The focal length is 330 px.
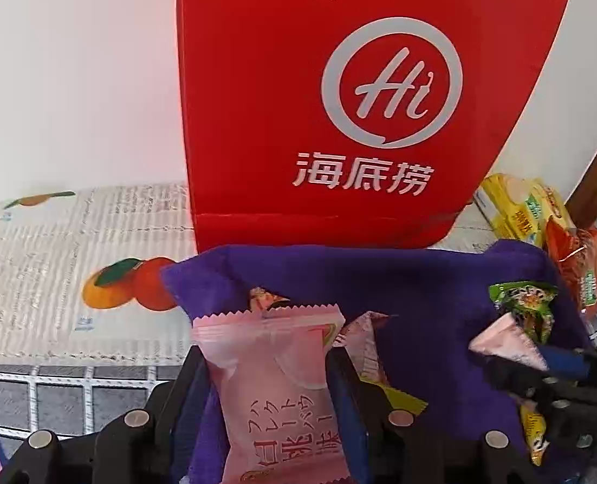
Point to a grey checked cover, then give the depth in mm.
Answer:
(56, 398), 152 mm

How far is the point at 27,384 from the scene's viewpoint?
150 mm

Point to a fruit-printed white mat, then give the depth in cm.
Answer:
(56, 274), 21.7 cm

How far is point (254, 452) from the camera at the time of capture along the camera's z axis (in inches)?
3.90

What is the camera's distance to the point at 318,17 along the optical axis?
12.8 cm

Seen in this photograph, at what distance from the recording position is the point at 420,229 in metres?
0.266

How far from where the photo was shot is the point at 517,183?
1.109 feet

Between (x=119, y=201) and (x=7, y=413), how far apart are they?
213mm

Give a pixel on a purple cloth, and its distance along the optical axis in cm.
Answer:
(424, 306), 25.1 cm

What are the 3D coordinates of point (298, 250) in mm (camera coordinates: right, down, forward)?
(0, 6, 228)

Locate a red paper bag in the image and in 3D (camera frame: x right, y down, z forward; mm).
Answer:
[327,84], at (16, -81, 158)

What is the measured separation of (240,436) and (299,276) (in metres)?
0.135

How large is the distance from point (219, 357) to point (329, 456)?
2.14 inches

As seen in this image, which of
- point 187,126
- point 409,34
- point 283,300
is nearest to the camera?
point 409,34

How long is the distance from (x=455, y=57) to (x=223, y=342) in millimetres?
183

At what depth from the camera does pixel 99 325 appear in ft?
0.652

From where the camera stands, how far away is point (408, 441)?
6.3 cm

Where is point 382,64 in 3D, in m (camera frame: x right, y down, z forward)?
(0.045, -0.092, 0.151)

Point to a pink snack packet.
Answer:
(273,414)

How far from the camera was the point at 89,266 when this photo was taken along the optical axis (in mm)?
229

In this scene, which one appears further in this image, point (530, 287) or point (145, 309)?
point (530, 287)

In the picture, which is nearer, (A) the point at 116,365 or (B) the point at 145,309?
(A) the point at 116,365
